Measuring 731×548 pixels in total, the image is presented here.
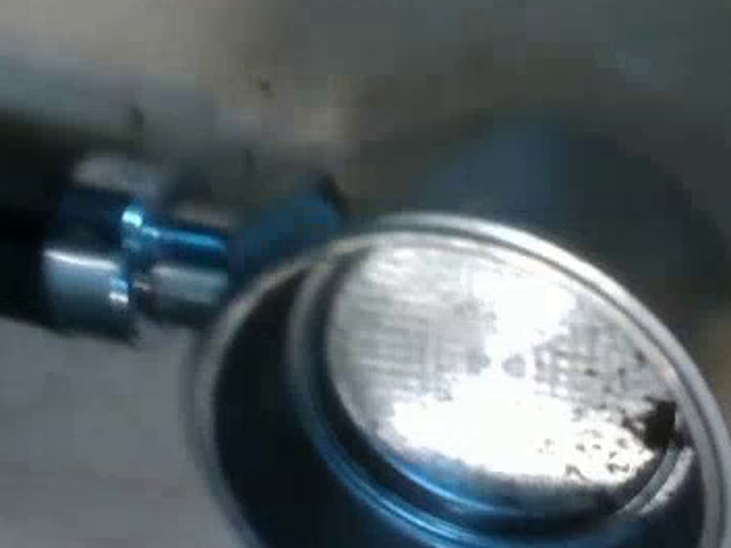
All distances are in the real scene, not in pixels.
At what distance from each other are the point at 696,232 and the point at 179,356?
0.090 meters

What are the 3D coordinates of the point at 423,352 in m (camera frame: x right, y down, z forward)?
(0.007, 0.009, 0.147)

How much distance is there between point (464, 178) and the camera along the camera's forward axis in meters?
0.125

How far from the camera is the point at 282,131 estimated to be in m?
0.170

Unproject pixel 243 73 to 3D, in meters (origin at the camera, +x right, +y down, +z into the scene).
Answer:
(-0.016, -0.027, 0.169)

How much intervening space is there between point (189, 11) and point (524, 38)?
0.047 metres

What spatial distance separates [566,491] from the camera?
0.150 m

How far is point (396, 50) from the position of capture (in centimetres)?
15.7

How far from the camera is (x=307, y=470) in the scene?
150 mm

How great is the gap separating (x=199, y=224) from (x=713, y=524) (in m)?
0.075

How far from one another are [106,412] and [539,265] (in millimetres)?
116

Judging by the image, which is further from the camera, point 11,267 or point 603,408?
point 11,267

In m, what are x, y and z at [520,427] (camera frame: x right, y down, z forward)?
(0.018, 0.018, 0.148)

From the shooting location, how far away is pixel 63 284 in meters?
0.166

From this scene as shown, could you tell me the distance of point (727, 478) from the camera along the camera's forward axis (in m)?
0.118

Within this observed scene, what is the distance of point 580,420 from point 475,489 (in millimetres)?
17

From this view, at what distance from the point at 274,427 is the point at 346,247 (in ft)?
0.116

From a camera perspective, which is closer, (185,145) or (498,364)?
(498,364)

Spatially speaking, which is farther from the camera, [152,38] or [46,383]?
[46,383]

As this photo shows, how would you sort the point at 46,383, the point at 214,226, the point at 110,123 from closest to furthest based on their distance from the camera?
the point at 214,226 → the point at 110,123 → the point at 46,383

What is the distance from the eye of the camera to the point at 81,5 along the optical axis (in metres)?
0.176

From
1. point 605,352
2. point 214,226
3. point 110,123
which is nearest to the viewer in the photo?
point 605,352

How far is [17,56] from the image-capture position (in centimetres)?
18.5
